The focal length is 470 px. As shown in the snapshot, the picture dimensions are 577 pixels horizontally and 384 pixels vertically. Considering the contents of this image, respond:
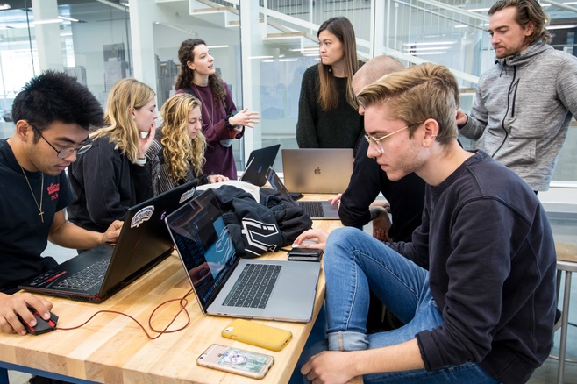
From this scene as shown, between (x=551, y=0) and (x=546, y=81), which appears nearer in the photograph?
(x=546, y=81)

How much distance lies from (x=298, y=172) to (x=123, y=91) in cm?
95

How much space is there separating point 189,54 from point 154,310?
209 cm

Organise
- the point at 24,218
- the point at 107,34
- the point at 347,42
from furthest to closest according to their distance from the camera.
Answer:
the point at 107,34
the point at 347,42
the point at 24,218

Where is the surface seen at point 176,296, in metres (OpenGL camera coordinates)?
(-0.30, -0.28, -1.21)

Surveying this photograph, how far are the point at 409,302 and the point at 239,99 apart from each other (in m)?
3.50

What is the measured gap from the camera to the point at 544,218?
1.10m

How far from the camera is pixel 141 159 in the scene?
2.10m

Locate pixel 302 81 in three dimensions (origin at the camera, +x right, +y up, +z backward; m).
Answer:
(0.07, 0.64, -2.72)

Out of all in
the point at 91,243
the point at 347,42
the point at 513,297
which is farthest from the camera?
the point at 347,42

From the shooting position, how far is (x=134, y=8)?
4443 mm

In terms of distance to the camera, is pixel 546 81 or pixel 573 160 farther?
pixel 573 160

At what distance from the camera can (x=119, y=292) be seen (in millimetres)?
1231

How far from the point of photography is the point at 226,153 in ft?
9.31

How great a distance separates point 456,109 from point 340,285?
0.54 m

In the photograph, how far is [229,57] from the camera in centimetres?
462

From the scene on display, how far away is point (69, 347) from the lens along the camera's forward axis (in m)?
0.94

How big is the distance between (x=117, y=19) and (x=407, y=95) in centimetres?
425

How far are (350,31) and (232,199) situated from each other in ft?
4.40

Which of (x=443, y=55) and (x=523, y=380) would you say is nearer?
(x=523, y=380)

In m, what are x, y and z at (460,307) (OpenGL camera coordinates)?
(0.36, -0.24, -1.01)

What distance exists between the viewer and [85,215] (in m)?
2.03

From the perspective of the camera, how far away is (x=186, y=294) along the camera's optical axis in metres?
1.22
